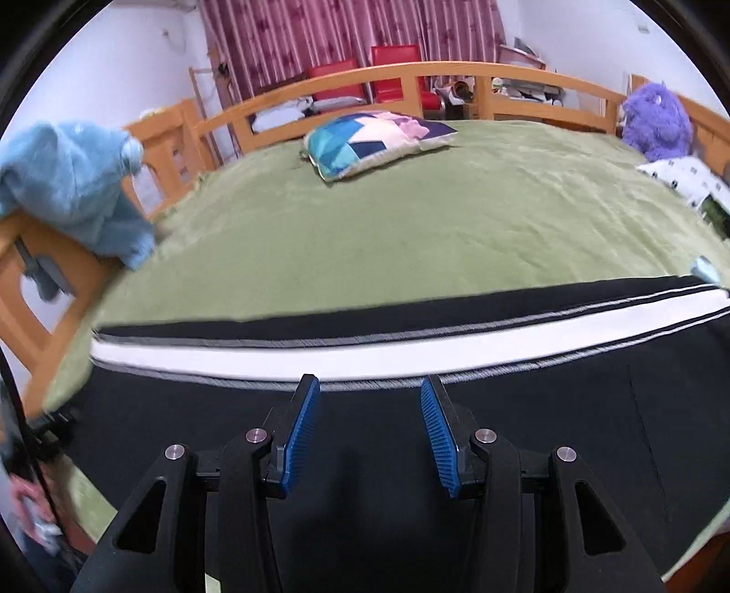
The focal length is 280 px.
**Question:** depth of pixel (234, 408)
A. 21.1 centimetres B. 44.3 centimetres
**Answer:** A

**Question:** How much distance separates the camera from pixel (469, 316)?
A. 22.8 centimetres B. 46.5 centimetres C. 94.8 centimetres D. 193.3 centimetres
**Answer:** A

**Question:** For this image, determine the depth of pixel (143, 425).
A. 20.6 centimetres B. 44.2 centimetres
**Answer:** A

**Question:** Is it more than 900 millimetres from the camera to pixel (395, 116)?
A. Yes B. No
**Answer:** B

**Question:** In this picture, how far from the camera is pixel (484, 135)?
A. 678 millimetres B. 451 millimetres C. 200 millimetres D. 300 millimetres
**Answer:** A

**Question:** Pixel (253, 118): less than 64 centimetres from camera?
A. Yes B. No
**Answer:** B

